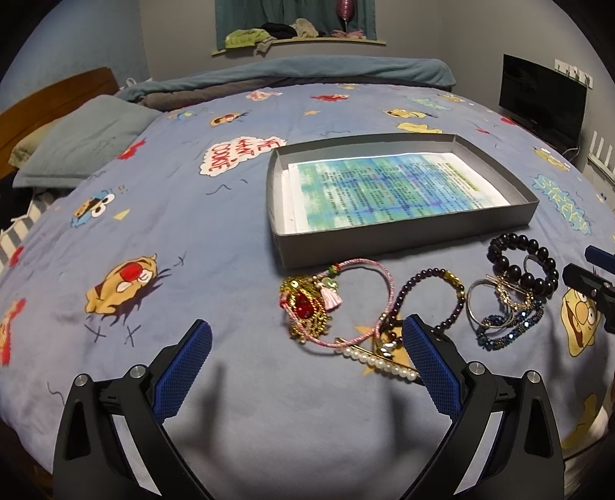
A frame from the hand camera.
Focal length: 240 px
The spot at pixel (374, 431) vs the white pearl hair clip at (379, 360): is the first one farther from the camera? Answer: Nope
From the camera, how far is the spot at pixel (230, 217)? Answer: 24.8 cm
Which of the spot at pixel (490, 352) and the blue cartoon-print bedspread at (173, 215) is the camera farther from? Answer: The blue cartoon-print bedspread at (173, 215)
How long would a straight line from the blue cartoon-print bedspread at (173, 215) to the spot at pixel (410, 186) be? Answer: 29.6 cm
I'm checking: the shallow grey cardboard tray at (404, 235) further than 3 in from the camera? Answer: Yep
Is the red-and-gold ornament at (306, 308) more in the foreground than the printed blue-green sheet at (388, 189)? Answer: Yep
